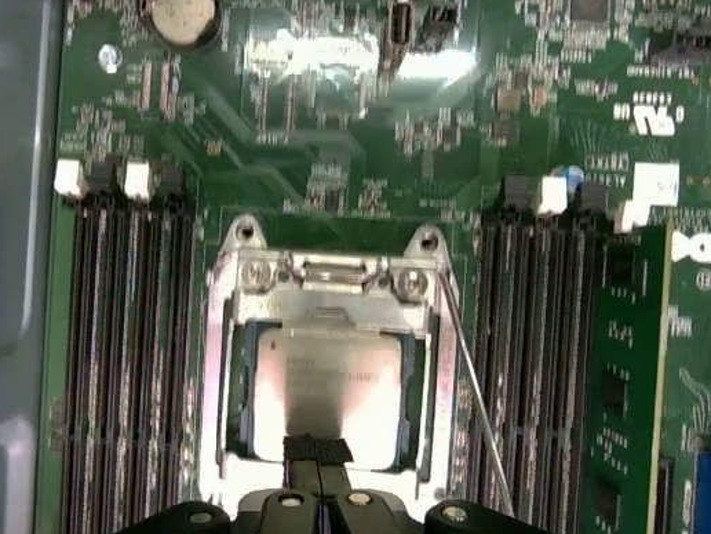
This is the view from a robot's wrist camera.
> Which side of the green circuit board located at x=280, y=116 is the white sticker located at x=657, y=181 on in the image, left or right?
right
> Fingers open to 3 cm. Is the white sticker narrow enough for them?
yes
